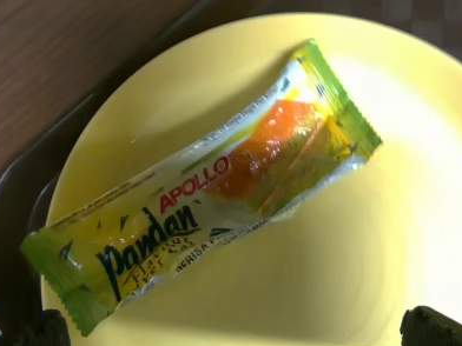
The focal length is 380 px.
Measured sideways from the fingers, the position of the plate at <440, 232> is 80 millimeters right.
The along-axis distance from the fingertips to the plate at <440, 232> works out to 54 millimeters.
